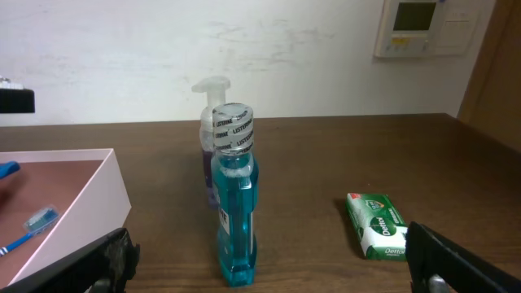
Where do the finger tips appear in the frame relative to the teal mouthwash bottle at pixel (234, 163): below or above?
The finger tips appear below the teal mouthwash bottle at pixel (234, 163) in the frame.
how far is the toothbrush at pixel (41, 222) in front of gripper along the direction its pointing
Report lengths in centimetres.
Approx. 17.4 cm.
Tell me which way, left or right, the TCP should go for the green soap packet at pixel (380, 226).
For the green soap packet at pixel (380, 226), it's right.
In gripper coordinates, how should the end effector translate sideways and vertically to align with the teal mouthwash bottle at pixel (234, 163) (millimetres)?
To line the gripper up with the teal mouthwash bottle at pixel (234, 163) in its own frame, it should move 19 mm left and 26 mm down.
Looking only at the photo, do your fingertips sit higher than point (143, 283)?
Yes.
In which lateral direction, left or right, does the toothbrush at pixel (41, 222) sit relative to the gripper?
It's left for the toothbrush at pixel (41, 222).
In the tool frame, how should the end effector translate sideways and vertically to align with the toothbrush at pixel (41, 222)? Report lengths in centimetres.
Aligning the claw with the toothbrush at pixel (41, 222) in gripper coordinates takes 26.2 cm left and 14.4 cm down.
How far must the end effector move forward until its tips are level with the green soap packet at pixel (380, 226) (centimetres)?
15.6 cm in the pointing direction.
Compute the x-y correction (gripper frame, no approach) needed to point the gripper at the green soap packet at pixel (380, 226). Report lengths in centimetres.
The sideways and vertical offset from the gripper's axis to the green soap packet at pixel (380, 226) is 13.4 cm right and 13.1 cm down.
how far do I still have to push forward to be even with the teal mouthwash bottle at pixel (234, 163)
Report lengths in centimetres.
10.8 cm more.
